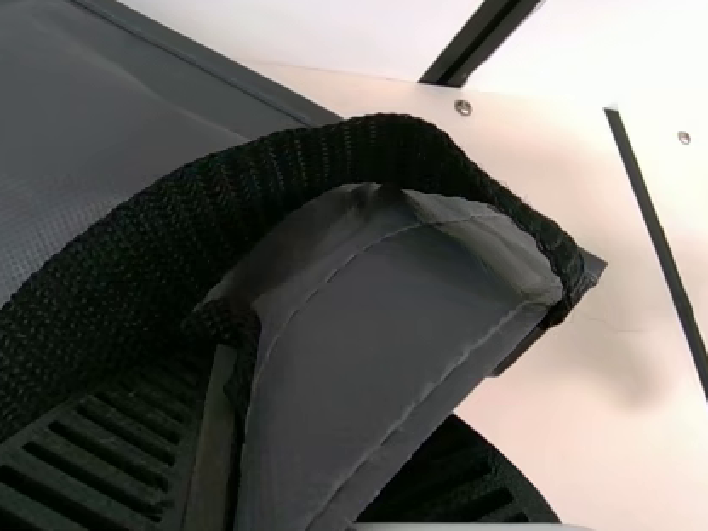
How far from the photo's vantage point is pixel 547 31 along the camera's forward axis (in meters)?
0.482

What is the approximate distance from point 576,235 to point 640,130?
15.5 centimetres

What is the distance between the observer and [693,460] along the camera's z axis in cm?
46.8

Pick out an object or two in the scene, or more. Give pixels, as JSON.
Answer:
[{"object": "black handle", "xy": [101, 293]}]

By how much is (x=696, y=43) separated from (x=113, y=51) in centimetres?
43.3

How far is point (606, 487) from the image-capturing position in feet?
1.394

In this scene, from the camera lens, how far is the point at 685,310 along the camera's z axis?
1.734ft

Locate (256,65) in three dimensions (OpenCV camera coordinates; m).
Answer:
(-0.065, -0.130, 0.437)

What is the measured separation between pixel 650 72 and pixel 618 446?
0.303m

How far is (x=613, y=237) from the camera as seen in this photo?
0.523m

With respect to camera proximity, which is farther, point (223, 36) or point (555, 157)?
point (555, 157)

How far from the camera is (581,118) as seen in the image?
0.564 m

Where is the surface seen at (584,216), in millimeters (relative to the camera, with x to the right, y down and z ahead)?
(174, -36, 519)

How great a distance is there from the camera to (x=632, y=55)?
529 mm

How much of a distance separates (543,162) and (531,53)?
0.080 metres

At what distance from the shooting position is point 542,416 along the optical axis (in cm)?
42.5
